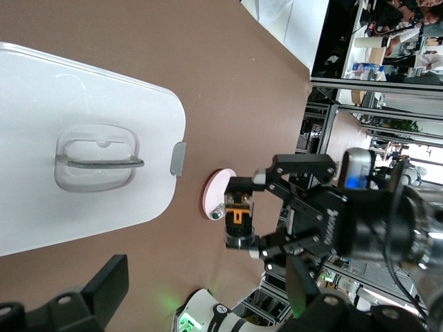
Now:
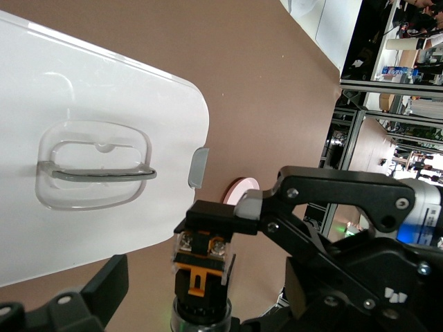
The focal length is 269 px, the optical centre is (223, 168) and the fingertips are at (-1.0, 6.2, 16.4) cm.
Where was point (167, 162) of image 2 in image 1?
[152, 154]
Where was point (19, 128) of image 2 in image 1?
[42, 131]
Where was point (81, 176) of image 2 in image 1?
[88, 165]
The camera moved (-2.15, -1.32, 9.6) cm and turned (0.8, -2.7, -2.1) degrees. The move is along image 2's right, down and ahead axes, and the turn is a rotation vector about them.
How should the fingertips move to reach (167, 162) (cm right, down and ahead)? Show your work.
Match in image 1: (152, 154)
Lens distortion: small
With the camera's turn undone = (152, 154) rotated by (-0.8, 2.7, 2.1) degrees = (166, 156)
Disparity in y = 156 − 162 = -6 px, too small to triangulate
Depth ≈ 36.4 cm
Right of the camera = (x − centre x) × depth ÷ focal length = (167 − 223) × 36.4 ÷ 269 = -7.6 cm
Down from the camera = (y − centre y) × depth ÷ focal length = (162 − 168) × 36.4 ÷ 269 = -0.8 cm
From the fingertips = (right, down, depth) − fingertips = (-7.6, -0.8, 36.4) − (-1.0, 6.2, 16.4) = (-6.6, -7.0, 20.0) cm
Between the fingers? no
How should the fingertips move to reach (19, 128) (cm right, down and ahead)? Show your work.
Match in image 1: (42, 131)
Lens distortion: small
With the camera's turn undone = (42, 131) rotated by (-0.8, 2.7, 2.1) degrees = (62, 130)
Disparity in x = 62 − 19 = 43 px
Pixels from centre = 62 − 223 = -161 px
Depth = (focal length × move right − pixels from centre × move ahead) ÷ disparity = (269 × (-2.15) − (-161) × 9.6) ÷ 43 = (-578.35 − (-1545.6)) ÷ 43 = 967.25 ÷ 43 = 22.5 cm
Right of the camera ≈ -17.2 cm
Down from the camera ≈ -3.4 cm
From the fingertips = (right, down, depth) − fingertips = (-17.2, -3.4, 22.5) − (-1.0, 6.2, 16.4) = (-16.2, -9.6, 6.1) cm
Between the fingers? no
